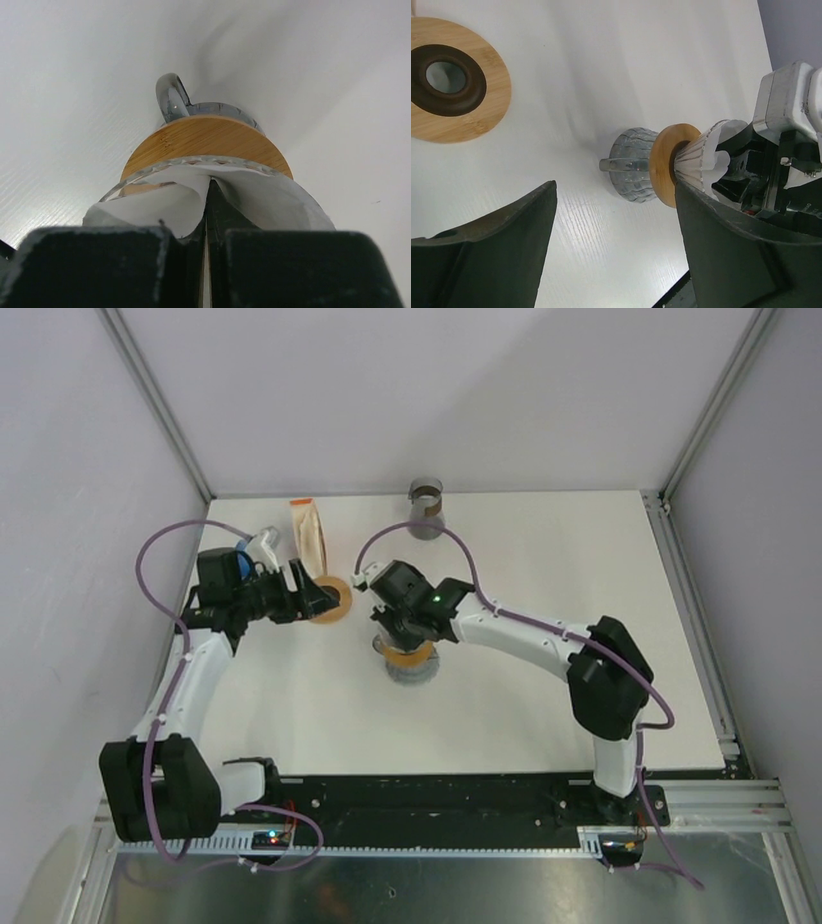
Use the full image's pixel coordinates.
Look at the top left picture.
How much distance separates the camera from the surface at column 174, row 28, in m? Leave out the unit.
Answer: 0.212
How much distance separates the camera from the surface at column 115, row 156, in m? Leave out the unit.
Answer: 0.241
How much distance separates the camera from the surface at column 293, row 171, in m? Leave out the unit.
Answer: 0.252
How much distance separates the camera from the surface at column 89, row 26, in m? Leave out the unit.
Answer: 0.210
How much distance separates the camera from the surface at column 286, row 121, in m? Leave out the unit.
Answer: 0.238
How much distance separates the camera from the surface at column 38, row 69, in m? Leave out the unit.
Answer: 0.217
